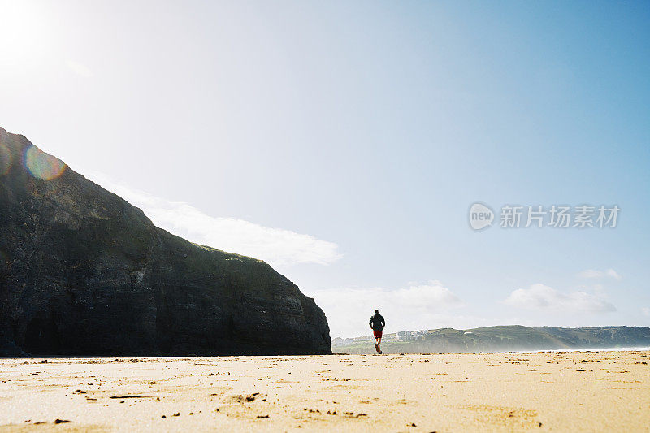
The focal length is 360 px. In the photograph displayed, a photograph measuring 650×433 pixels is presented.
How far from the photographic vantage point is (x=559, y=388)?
3334 mm

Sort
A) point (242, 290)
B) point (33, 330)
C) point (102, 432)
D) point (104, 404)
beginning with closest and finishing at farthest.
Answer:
point (102, 432)
point (104, 404)
point (33, 330)
point (242, 290)

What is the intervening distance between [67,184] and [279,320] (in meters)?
20.8

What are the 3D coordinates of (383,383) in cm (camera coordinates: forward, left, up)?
(413, -68, -193)

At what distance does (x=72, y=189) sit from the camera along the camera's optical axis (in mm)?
24828

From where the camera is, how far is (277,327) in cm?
3425

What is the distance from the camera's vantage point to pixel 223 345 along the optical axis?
29.8 m

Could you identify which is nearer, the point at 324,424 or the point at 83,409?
the point at 324,424

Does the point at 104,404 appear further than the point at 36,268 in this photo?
No

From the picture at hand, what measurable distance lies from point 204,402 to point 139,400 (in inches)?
22.7

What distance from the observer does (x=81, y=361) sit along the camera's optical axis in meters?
9.34

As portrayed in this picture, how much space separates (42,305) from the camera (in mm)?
20312

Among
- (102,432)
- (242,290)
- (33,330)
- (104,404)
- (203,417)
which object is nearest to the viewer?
(102,432)

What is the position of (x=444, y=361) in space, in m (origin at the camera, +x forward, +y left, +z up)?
(8.20, -2.74, -3.33)

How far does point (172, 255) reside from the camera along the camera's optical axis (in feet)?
103

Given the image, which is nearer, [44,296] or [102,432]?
[102,432]

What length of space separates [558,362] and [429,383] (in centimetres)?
430

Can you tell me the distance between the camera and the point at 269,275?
3747 centimetres

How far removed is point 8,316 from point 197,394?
69.8ft

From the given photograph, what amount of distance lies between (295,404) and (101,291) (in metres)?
25.4

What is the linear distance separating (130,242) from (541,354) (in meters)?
26.9

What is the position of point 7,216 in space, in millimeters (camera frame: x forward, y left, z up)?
(20156, 17940, 0)

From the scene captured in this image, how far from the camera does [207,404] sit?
2.87 meters
